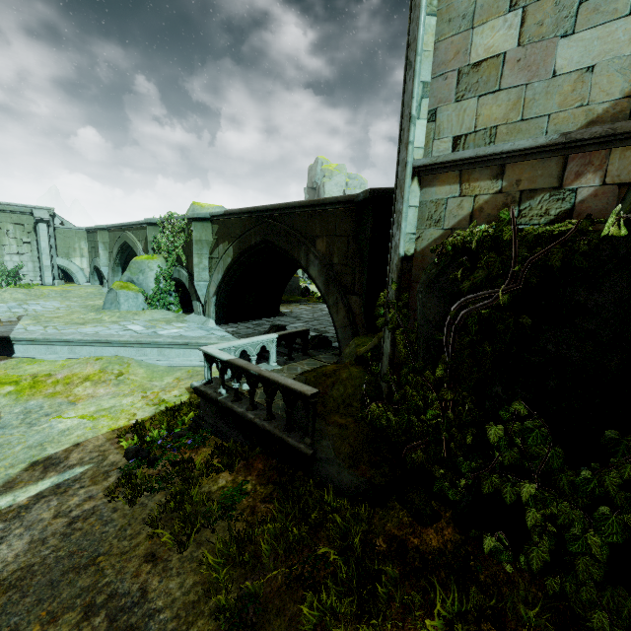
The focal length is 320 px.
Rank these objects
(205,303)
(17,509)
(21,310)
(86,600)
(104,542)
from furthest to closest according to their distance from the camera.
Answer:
(21,310), (205,303), (17,509), (104,542), (86,600)

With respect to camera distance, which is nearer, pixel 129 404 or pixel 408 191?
pixel 408 191

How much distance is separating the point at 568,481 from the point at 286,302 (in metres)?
19.9

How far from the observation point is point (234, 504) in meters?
5.11

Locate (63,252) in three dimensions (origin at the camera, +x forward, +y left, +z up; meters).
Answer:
(26.23, 20.95, 5.21)

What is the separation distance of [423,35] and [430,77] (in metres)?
0.57

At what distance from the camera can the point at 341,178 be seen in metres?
49.7

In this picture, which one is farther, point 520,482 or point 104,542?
point 104,542

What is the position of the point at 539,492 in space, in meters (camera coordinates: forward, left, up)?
(3.24, -2.30, -1.82)

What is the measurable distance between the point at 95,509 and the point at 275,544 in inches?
134

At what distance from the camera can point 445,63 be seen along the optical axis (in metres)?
4.77

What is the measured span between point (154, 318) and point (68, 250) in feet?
58.9

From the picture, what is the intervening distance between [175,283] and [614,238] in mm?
17457

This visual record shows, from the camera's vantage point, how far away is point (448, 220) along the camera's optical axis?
16.3ft

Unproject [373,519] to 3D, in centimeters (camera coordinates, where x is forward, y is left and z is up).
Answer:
(436, -80, -281)

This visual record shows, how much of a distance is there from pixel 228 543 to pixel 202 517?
767 millimetres

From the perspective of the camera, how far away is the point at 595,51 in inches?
145

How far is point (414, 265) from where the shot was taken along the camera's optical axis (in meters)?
5.41

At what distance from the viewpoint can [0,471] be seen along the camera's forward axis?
6.37 m

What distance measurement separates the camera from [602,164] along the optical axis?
3744 millimetres

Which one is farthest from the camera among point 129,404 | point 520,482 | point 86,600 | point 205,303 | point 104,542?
point 205,303

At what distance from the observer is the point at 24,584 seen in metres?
4.20

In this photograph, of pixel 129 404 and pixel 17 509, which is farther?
pixel 129 404
